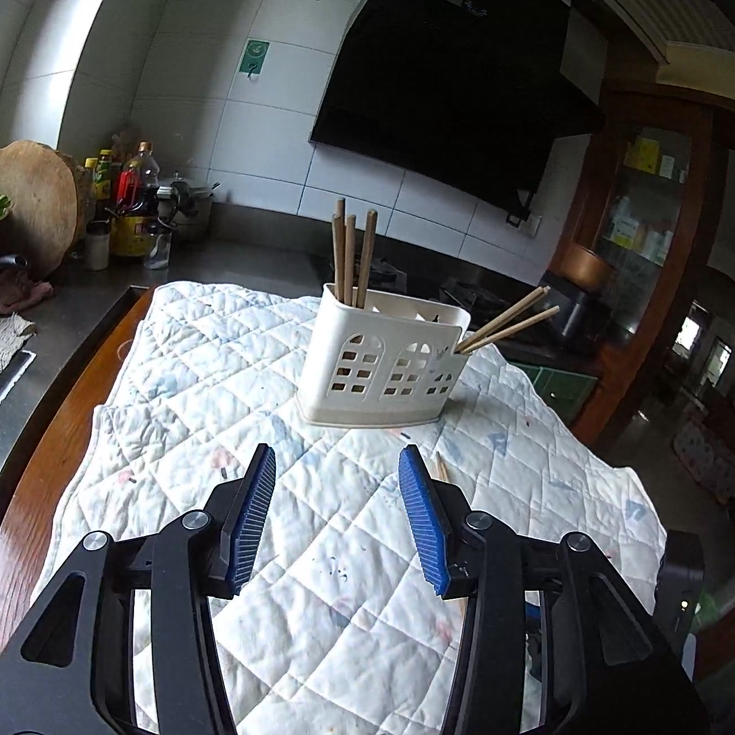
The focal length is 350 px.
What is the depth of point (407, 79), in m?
0.81
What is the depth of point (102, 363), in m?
0.37
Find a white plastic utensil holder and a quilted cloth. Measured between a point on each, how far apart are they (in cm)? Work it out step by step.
White plastic utensil holder: at (381, 362), depth ≈ 35.6 cm
Quilted cloth: at (198, 390), depth ≈ 37.6 cm
Offset in the image plane ≈ 20.7 cm
Depth offset = 37.6 - 35.6 = 2.0 cm
Distance = √(offset in the image plane² + depth offset²) = √(20.7² + 2.0²) = 20.8 cm
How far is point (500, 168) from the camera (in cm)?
103.7
